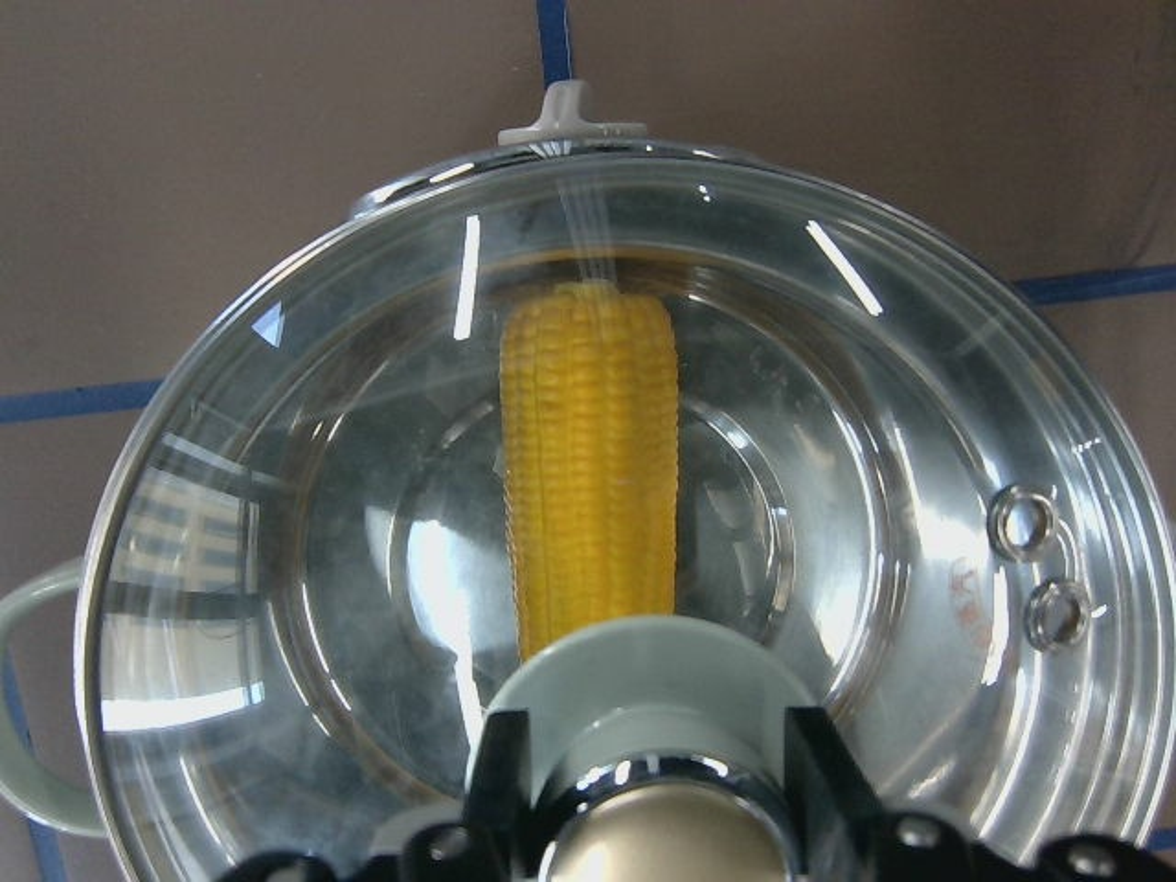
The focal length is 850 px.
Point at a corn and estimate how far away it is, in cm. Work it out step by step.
Location: (590, 359)
Endpoints: (506, 472), (677, 464)
Size in the image = √((677 − 506)² + (472 − 464)²) = 171 px
Physical size ≈ 4.8 cm
Depth = focal length × physical size ÷ size in the image = 850 × 4.8 ÷ 171 = 23.9 cm
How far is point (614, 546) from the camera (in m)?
0.232
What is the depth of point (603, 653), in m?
0.154
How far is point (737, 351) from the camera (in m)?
0.260
